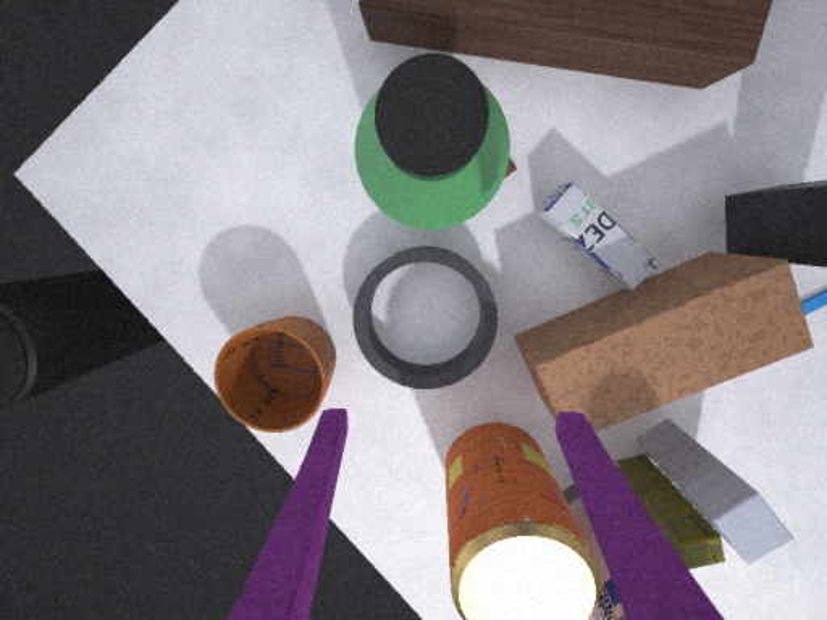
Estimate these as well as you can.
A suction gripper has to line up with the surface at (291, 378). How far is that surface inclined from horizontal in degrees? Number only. 0
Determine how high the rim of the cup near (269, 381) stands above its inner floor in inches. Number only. 1.8
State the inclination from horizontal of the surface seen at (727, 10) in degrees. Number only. 0
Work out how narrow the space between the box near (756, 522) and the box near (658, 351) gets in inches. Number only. 2.0
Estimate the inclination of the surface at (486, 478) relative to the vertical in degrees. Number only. 0
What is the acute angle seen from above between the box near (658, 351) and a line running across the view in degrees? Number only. 25
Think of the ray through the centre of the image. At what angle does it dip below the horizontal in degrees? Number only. 78
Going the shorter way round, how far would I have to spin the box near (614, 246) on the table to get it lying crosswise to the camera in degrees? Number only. 40
